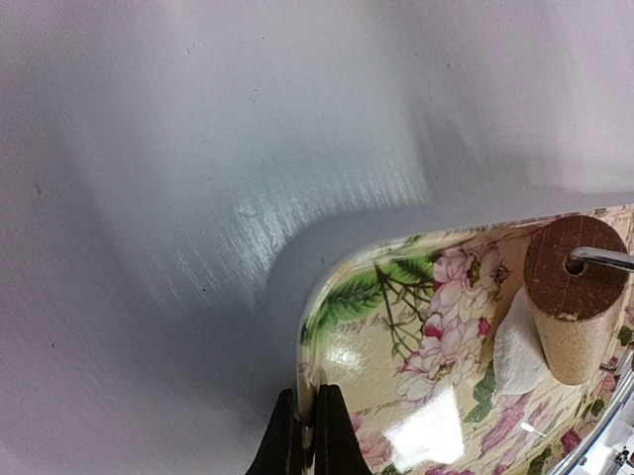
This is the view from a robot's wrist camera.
> With respect to the wooden roller, does a rightward slide of the gripper in the camera image move it toward it or away from it?
Toward it.
> If a crop mistakenly cut the wooden roller out of the photo, which half was removed, right or left?
Right.
